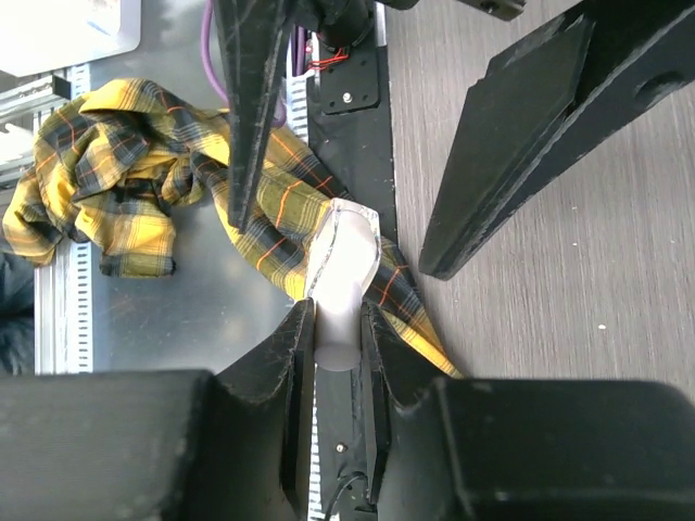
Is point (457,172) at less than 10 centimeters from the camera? no
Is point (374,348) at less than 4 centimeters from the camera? no
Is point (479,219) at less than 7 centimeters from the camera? no
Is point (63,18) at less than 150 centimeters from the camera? yes
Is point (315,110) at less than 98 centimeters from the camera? yes
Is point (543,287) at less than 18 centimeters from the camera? no
